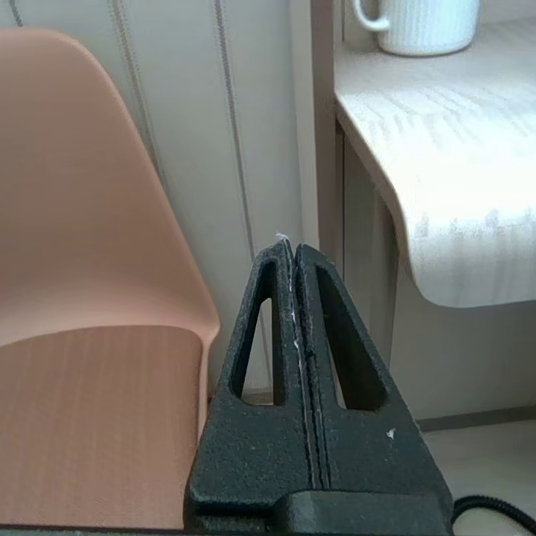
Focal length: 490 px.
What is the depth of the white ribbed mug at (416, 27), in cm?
41.9
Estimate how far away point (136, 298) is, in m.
0.61
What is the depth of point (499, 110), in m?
0.32
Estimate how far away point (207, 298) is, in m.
0.59
